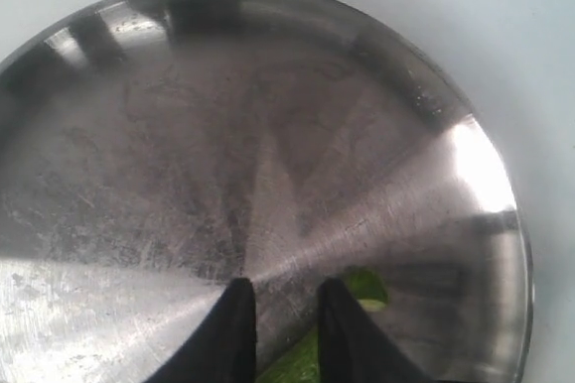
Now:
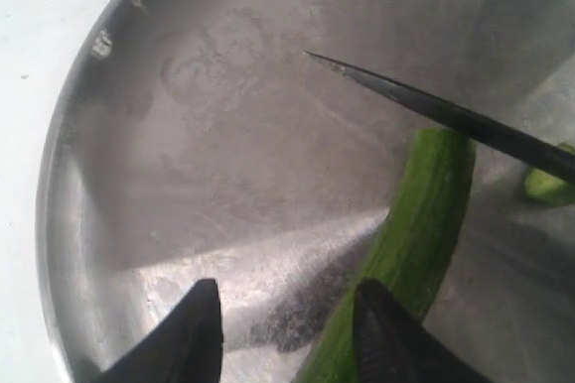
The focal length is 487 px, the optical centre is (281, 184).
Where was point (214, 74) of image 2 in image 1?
[52, 193]
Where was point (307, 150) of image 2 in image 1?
[148, 254]
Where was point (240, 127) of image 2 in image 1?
[85, 241]
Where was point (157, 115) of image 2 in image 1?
[1, 238]
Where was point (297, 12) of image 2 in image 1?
[124, 128]
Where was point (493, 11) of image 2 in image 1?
[290, 118]
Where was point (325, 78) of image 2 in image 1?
[157, 188]
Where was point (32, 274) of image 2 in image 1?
out of view
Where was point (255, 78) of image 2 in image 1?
[93, 194]
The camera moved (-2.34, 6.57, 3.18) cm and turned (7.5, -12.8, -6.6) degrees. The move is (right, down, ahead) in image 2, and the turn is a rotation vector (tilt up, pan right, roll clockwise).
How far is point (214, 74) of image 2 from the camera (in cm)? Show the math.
Match in image 1: (52, 193)
Lens distortion: small
Corrected for the turn = (52, 193) rotated by (-7.5, 12.8, 6.6) degrees = (170, 236)
Shift in y = 236 - 74 = 162 px
Pixels from centre = 236 - 184 = 52 px
Depth = (focal length * move down - pixels from centre * move ahead) / shift = (487 * 6.57 - 52 * 3.18) / 162 = (3199.59 - 165.36) / 162 = 3034.23 / 162 = 18.7 cm
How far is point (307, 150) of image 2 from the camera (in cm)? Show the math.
Match in image 1: (148, 254)
Lens distortion: small
Corrected for the turn = (148, 254) rotated by (-7.5, 12.8, 6.6) degrees = (247, 307)
Shift in y = 307 - 150 = 157 px
Pixels from centre = 307 - 184 = 123 px
Depth = (focal length * move down - pixels from centre * move ahead) / shift = (487 * 6.57 - 123 * 3.18) / 157 = (3199.59 - 391.14) / 157 = 2808.45 / 157 = 17.9 cm
